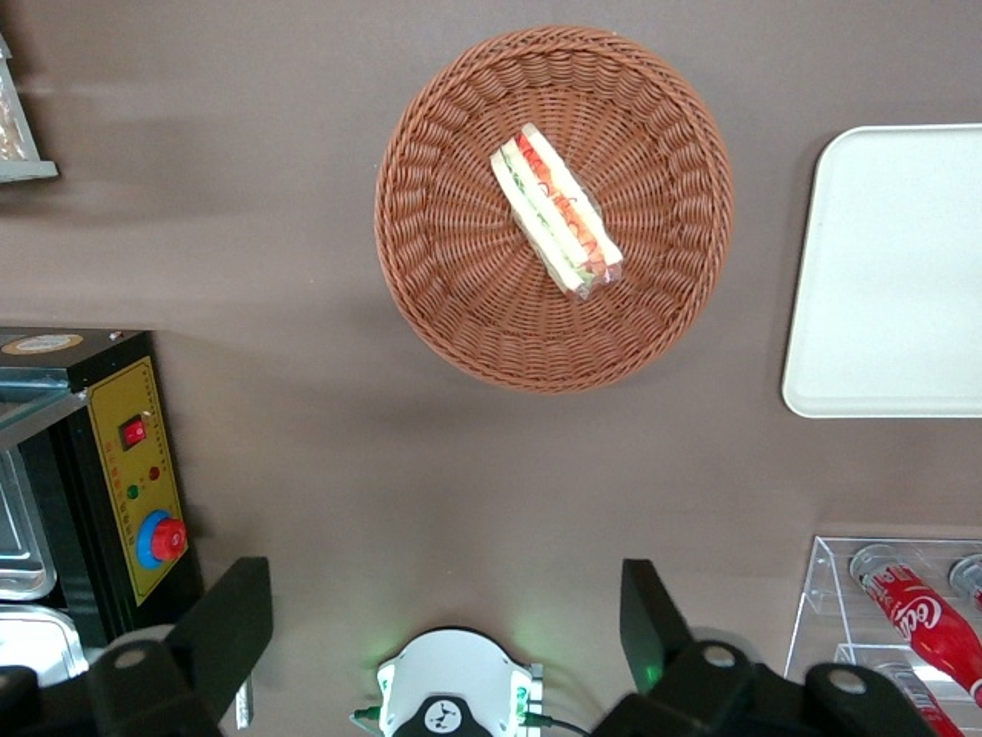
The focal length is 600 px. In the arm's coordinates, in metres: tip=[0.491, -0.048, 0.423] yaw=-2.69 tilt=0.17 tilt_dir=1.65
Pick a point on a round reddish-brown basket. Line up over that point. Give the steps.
Round reddish-brown basket: at (461, 292)
Going straight down, the gripper lands at: (506, 290)
Error right in the image ≈ -0.043 m
Error up in the image ≈ -0.001 m
Image right, in the arm's axes = (cos(yaw), sin(yaw)) = (cos(-2.69), sin(-2.69)) = (-0.900, -0.436)
Image up, in the arm's axes = (-sin(yaw), cos(yaw)) = (0.436, -0.900)
Move = error right × image right + error up × image up = -0.043 × (-0.900, -0.436) + (-0.001) × (0.436, -0.900) = (0.038, 0.020) m
Goal = tip + move = (0.491, -0.048) + (0.038, 0.020) = (0.529, -0.028) m
Distance to move = √(0.038² + 0.020²) = 0.043 m
Lined up already (within 0.02 m)? 0.043 ≥ 0.02, so no
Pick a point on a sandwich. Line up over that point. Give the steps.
Sandwich: at (556, 212)
Going straight down, the gripper lands at: (506, 290)
Error right in the image ≈ 0.041 m
Error up in the image ≈ 0.075 m
Image right, in the arm's axes = (cos(yaw), sin(yaw)) = (cos(-2.69), sin(-2.69)) = (-0.900, -0.436)
Image up, in the arm's axes = (-sin(yaw), cos(yaw)) = (0.436, -0.900)
Move = error right × image right + error up × image up = 0.041 × (-0.900, -0.436) + 0.075 × (0.436, -0.900) = (-0.004, -0.085) m
Goal = tip + move = (0.491, -0.048) + (-0.004, -0.085) = (0.487, -0.133) m
Distance to move = √((-0.004)² + (-0.085)²) = 0.085 m
Lined up already (within 0.02 m)? 0.085 ≥ 0.02, so no
